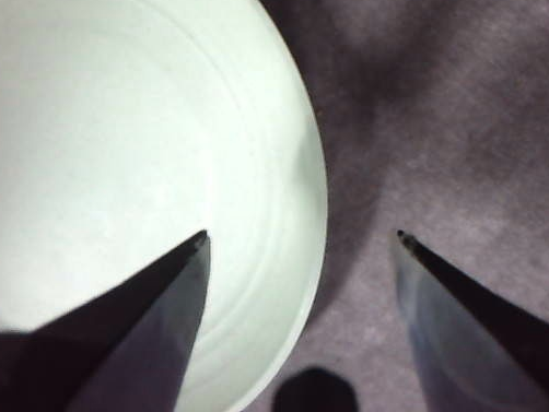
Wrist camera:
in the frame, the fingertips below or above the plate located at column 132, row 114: below
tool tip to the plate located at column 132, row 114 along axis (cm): 5.7
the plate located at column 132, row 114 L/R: left
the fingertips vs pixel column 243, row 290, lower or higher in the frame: higher
